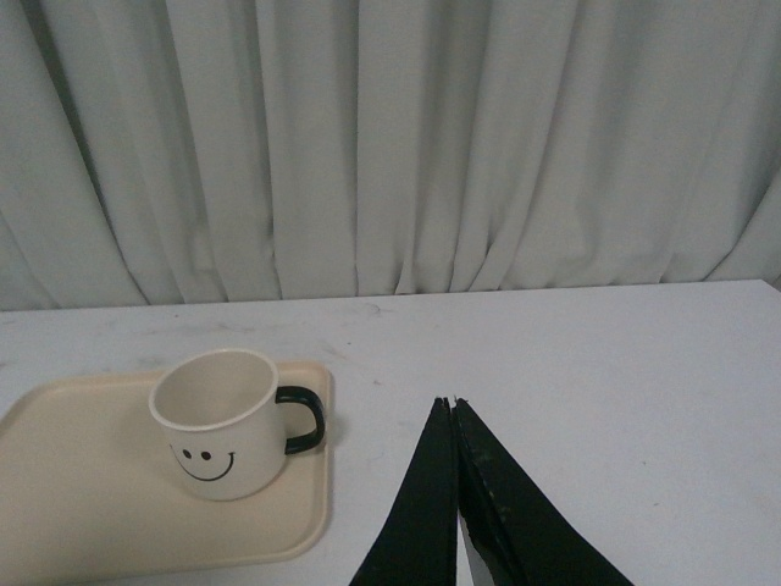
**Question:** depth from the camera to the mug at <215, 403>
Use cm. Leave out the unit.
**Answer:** 42.3

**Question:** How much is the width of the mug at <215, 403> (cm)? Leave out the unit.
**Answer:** 10.0

